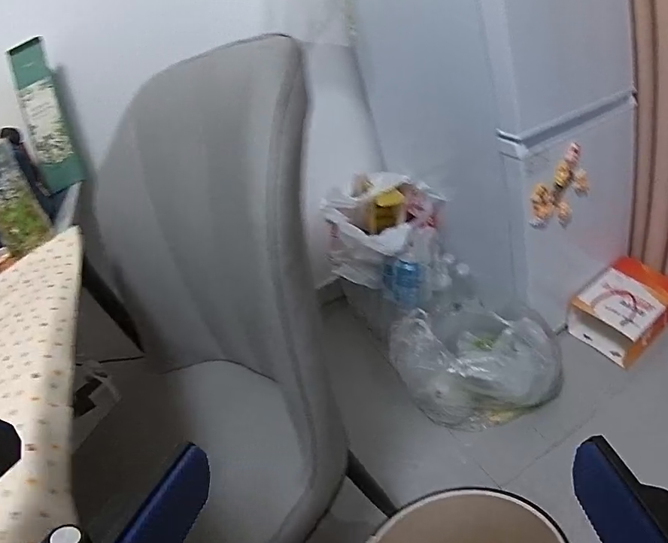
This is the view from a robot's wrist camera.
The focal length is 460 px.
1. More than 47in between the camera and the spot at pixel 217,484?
No.
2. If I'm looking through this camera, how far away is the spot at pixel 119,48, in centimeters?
Approx. 89.9cm.
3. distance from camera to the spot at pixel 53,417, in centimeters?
Approx. 32.0cm.
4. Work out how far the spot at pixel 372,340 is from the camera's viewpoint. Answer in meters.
Approx. 1.302m.
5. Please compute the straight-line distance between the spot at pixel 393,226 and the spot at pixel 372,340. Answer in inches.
Approx. 13.2in.
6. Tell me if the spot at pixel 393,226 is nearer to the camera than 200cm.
Yes.
